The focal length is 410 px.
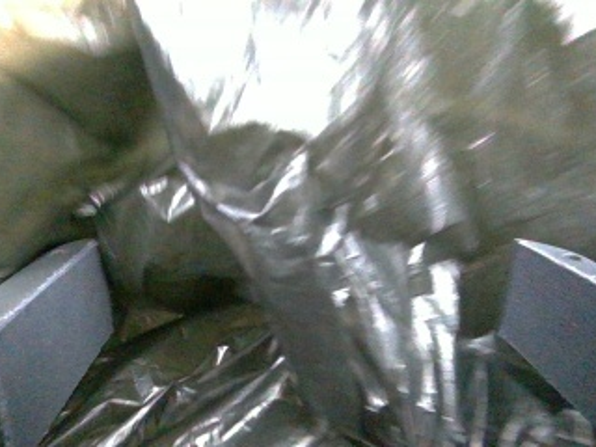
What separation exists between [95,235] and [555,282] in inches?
3.69

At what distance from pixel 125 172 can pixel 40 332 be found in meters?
0.036

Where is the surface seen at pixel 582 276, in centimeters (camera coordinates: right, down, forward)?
(4.9, 0.9, 7.4)

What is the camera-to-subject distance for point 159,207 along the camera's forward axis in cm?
8.7

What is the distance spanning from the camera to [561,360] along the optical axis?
80 mm

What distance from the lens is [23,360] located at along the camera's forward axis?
0.061 m

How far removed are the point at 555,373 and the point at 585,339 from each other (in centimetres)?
1.0

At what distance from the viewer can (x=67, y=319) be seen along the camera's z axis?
73 mm

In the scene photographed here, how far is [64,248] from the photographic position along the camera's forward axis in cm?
8.1

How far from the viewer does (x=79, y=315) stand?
0.254ft

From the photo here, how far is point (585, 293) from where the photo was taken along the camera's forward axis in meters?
0.074

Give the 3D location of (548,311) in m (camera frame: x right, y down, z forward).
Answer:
(0.048, 0.017, 0.081)

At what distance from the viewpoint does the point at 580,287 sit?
0.245 feet

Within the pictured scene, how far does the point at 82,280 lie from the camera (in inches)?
3.11

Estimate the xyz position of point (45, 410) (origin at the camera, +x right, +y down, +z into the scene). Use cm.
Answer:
(-4.4, 3.3, 6.7)
